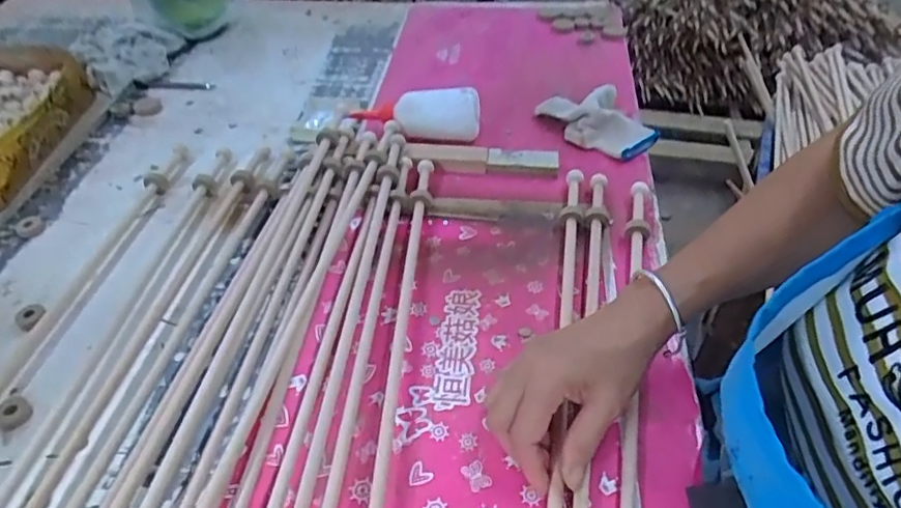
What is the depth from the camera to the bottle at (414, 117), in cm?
75.0
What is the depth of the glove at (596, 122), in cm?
73.5
